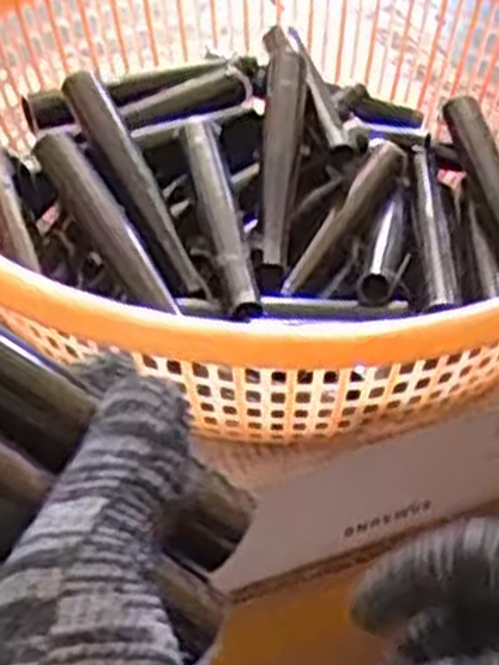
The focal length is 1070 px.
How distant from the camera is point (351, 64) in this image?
752 mm

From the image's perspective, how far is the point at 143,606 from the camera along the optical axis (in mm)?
199

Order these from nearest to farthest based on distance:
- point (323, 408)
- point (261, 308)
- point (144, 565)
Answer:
1. point (144, 565)
2. point (323, 408)
3. point (261, 308)

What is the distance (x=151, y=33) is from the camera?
712mm

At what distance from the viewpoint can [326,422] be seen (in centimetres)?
48.3

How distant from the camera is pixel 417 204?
2.077 feet

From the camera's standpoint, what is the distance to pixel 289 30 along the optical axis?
0.719 m

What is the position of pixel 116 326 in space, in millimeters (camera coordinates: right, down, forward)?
(-51, -2, 417)

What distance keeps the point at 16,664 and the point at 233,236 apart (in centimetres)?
37.8

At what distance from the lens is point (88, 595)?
0.194m

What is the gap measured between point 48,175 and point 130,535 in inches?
15.54

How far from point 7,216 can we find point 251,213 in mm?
129

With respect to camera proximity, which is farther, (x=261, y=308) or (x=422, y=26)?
(x=422, y=26)

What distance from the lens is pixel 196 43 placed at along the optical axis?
723 millimetres

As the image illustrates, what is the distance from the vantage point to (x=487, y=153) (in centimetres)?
64.3

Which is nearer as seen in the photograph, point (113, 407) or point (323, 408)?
point (113, 407)

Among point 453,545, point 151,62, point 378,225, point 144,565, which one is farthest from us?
point 151,62

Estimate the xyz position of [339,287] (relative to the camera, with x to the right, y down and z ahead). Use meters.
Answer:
(0.049, -0.024, 0.583)

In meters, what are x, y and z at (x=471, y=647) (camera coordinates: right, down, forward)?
(0.073, 0.103, 0.343)

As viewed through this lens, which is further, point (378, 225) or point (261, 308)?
point (378, 225)

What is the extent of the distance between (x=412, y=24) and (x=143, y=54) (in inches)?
7.00

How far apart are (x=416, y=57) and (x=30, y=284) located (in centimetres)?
39.4

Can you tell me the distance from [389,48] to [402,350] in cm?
38.3
